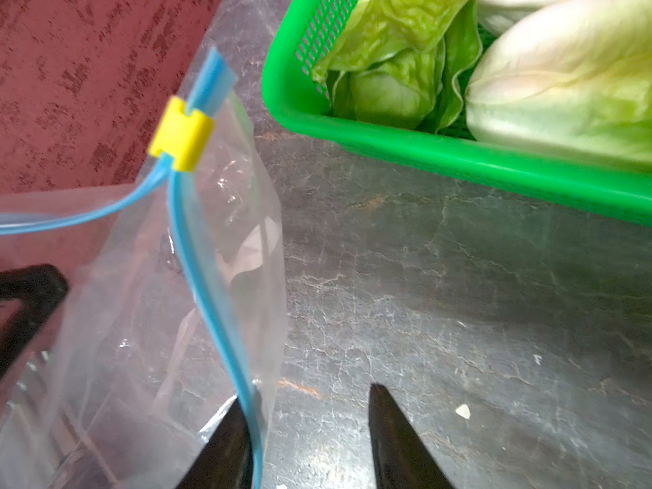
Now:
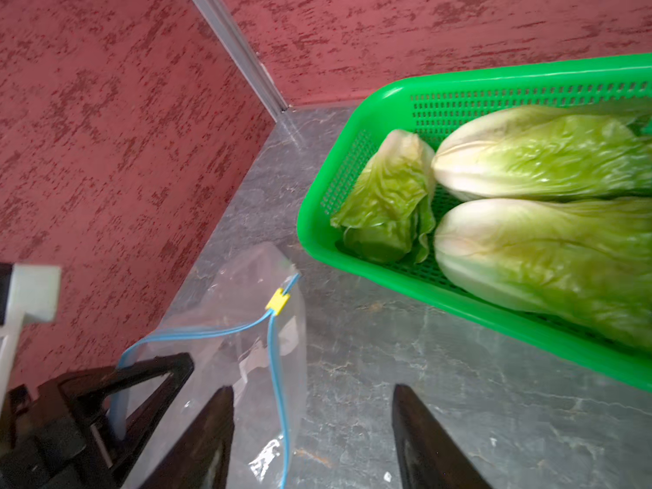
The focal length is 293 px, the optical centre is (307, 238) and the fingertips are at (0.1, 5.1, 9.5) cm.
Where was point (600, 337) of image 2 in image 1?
out of view
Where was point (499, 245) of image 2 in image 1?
[602, 63]
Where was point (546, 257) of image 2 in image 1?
out of view
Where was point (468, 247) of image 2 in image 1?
[535, 82]
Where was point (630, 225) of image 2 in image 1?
out of view
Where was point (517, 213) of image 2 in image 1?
out of view
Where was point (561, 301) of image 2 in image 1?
out of view
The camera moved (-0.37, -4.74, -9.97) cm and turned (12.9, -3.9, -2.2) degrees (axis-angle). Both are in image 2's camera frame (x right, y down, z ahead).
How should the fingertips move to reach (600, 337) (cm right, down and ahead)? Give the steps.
Same point in image 1: out of view, so can't triangulate
Depth by eye ≈ 20.9 cm
Right of the camera ≈ 21.0 cm
Down from the camera ≈ 6.6 cm
Offset = (right, down, depth) − fingertips = (21.0, 6.6, 20.9) − (0.1, 5.1, 9.5) = (20.9, 1.5, 11.4) cm
If I closed now, would that point be between the fingertips? no
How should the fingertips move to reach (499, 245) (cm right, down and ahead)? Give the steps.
Same point in image 1: (602, 63)
Lens distortion: small
With the camera's turn undone = (602, 63) rotated by (-12.9, 3.9, 2.2) degrees = (617, 145)
Shift in x = 617 − 499 = 118 px
Pixels from centre = 617 − 307 = 310 px
Depth = (focal length × move right − pixels from centre × move ahead) / shift = (293 × (-0.37) − 310 × (-9.97)) / 118 = (-108.41 − (-3090.7)) / 118 = 2982.29 / 118 = 25.3 cm
Right of the camera = (x − centre x) × depth / focal length = (499 − 307) × 25.3 / 293 = 16.6 cm
Down from the camera = (y − centre y) × depth / focal length = (245 − 238) × 25.3 / 293 = 0.6 cm
Offset = (right, down, depth) − fingertips = (16.6, 0.6, 25.3) − (0.1, 5.1, 9.5) = (16.5, -4.5, 15.8) cm
If I closed now, would that point be between the fingertips? no
